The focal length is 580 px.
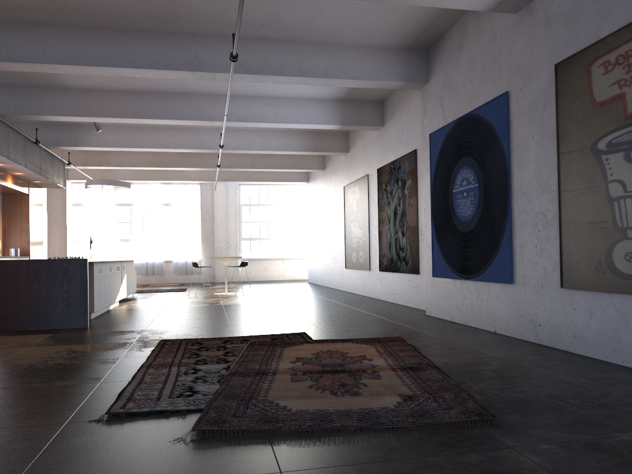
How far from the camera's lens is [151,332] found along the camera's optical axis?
24.2ft

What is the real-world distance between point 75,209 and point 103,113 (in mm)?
11897

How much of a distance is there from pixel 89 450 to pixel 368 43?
6903 mm

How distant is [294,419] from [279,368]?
1438 millimetres

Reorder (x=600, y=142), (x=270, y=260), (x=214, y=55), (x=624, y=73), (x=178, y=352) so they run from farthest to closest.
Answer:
1. (x=270, y=260)
2. (x=214, y=55)
3. (x=178, y=352)
4. (x=600, y=142)
5. (x=624, y=73)

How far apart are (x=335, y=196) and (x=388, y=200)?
4.69m

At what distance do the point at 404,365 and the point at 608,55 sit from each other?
3.04 metres

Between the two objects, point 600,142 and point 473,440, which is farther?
point 600,142

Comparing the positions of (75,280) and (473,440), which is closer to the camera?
(473,440)

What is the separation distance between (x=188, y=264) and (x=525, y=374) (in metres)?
18.4

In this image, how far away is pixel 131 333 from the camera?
7.31 metres

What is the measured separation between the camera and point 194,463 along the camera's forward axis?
104 inches

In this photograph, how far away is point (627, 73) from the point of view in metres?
4.43

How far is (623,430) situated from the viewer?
9.48 feet

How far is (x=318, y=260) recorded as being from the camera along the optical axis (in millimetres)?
18391

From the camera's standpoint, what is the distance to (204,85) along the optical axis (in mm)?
10269

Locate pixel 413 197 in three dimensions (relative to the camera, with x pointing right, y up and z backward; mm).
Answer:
(1669, 680, -9828)

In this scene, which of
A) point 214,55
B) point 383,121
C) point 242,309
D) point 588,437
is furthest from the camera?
point 383,121

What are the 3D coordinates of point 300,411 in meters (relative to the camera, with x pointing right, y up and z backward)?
(-0.09, -1.02, -3.36)

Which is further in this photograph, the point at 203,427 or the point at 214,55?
the point at 214,55

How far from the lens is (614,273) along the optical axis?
460 centimetres

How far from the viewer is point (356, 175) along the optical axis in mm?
13562

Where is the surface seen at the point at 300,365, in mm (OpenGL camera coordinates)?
(-130, -1064, -4752)
